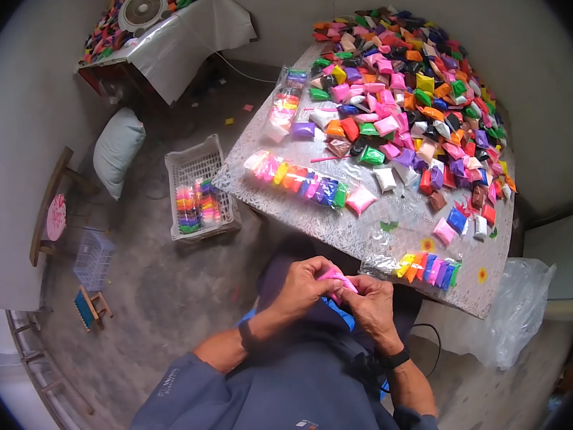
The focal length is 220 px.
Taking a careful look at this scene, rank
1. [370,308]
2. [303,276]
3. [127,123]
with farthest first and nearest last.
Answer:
[127,123] → [303,276] → [370,308]

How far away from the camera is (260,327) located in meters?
0.33

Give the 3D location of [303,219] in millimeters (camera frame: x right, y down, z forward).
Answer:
(39, 11, 523)

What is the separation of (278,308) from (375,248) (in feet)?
0.94

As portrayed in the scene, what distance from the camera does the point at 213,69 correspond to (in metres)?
1.30

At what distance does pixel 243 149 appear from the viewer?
58.5cm

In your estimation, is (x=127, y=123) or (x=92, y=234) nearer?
(x=127, y=123)

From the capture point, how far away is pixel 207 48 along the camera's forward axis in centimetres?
96.3

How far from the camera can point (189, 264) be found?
43.18 inches

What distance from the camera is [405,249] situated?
48.5 centimetres

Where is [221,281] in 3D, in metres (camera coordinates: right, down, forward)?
(-0.342, 0.348, 1.088)

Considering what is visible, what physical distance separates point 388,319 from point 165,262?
3.889 ft

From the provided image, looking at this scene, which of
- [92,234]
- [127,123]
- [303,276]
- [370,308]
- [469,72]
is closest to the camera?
[370,308]

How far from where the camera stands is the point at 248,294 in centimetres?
110.3

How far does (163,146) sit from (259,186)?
129.2 cm

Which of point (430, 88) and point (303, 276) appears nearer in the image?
point (303, 276)

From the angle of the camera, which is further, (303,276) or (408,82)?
(408,82)

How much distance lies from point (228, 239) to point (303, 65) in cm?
89.4

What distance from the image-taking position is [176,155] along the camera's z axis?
3.903ft

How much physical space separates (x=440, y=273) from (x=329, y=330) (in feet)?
0.99

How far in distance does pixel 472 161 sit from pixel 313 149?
0.48 m

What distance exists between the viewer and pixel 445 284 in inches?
16.27

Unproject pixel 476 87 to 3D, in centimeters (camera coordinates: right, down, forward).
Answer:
(61.6, -41.0, 41.6)
